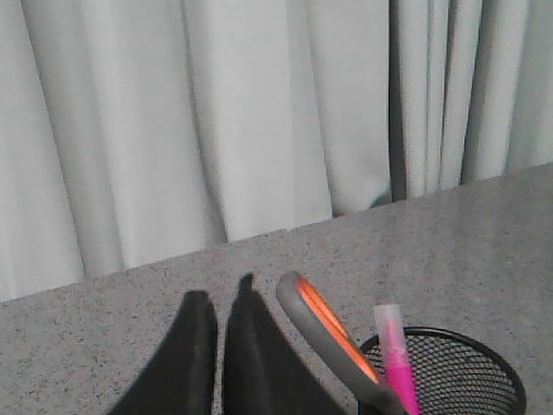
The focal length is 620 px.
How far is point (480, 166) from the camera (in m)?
0.80
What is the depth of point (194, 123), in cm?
62.8
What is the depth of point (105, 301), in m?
0.57
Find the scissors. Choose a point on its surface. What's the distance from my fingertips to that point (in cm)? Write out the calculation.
Where the fingertips would meet: at (220, 335), depth ≈ 11.6 cm
Scissors: at (301, 300), depth ≈ 28.7 cm
Ahead = object depth - fingertip depth = 28.7 - 11.6 = 17.1 cm
Right of the fingertips ≈ 3.7 cm
Down from the fingertips ≈ 3.2 cm
Distance = √(ahead² + right² + down²) = √(17.1² + 3.7² + 3.2²) = 17.8 cm
